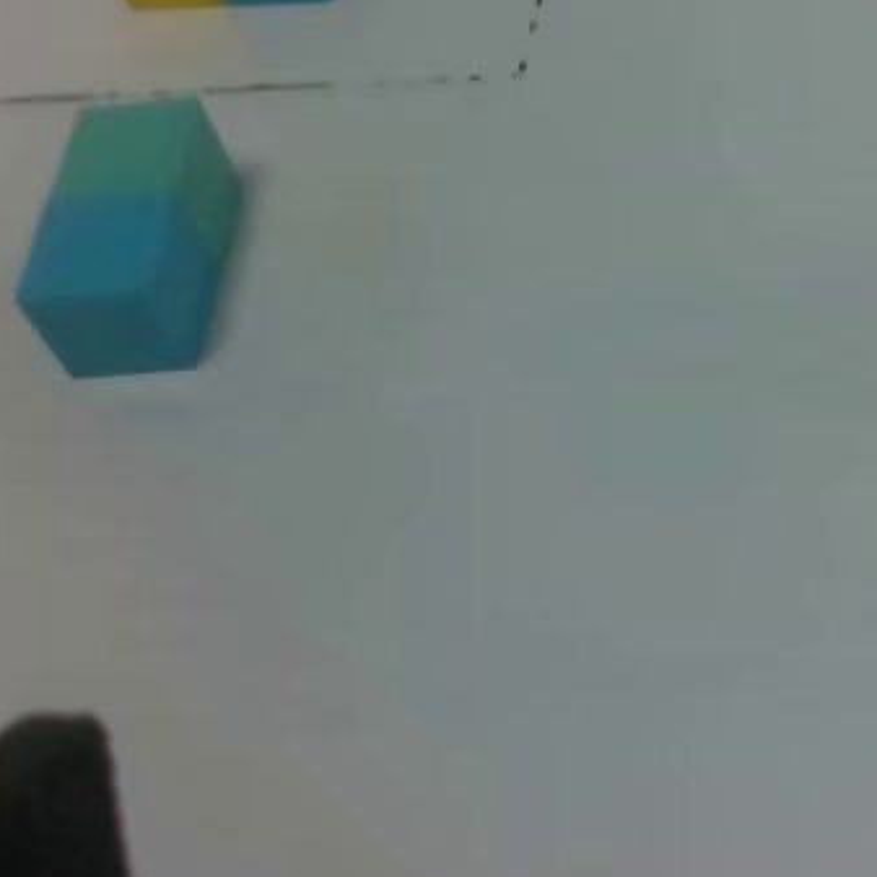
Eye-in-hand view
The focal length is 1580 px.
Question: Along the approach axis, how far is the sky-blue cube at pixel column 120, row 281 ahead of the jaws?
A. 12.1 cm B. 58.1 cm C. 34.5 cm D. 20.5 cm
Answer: C.

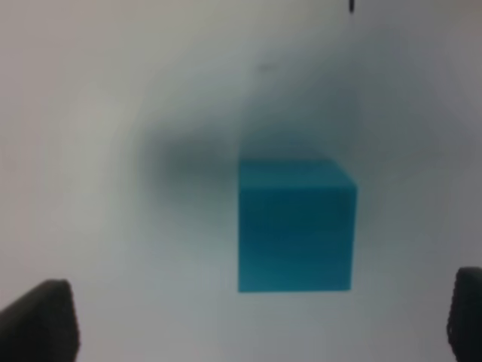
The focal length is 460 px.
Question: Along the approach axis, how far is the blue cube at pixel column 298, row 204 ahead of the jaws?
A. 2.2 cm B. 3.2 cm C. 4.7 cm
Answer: C.

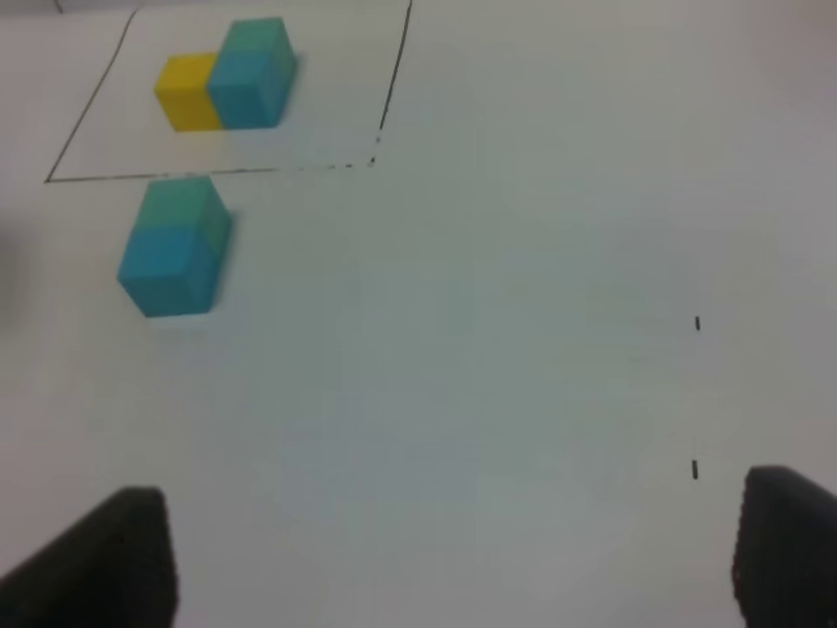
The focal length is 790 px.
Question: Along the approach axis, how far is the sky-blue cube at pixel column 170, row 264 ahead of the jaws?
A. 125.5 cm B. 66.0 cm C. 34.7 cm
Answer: C.

